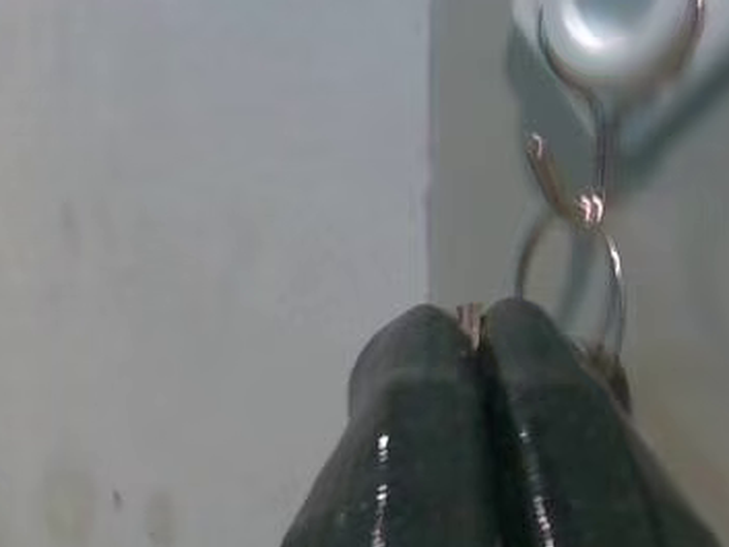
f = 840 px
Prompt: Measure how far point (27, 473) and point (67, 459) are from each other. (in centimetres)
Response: 6.5

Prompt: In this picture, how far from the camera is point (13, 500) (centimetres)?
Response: 48.5

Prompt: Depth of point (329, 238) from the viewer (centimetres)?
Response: 23.0

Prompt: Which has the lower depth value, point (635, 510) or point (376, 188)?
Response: point (635, 510)

